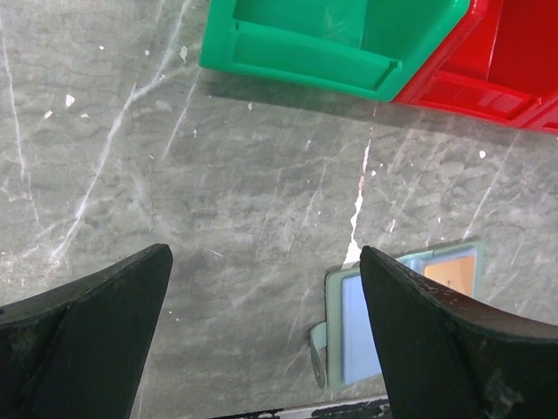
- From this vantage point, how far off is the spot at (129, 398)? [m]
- 0.108 m
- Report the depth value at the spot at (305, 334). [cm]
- 27.0 cm
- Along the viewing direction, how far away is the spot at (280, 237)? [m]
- 0.245 m
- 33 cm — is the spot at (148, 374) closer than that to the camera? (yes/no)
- Yes
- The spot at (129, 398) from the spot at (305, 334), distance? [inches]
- 7.1 in
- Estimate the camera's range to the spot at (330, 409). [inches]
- 11.5 in
